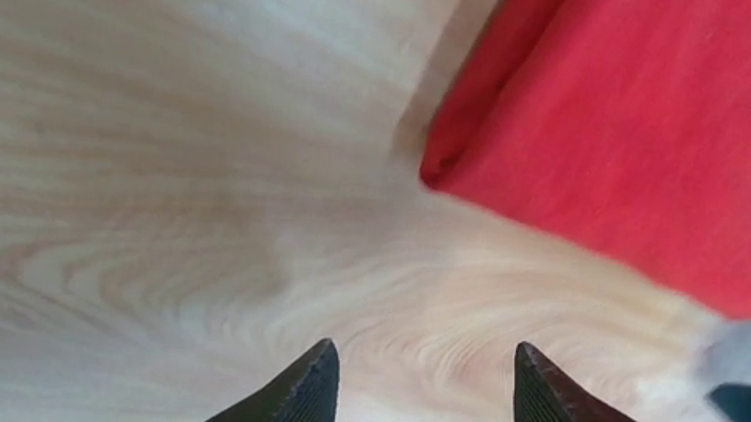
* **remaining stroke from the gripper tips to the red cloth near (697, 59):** 75 mm.
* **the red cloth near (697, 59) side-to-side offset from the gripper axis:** Right 75 mm.
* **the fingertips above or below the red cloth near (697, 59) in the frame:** Below.
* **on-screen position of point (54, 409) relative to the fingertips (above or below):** Below.
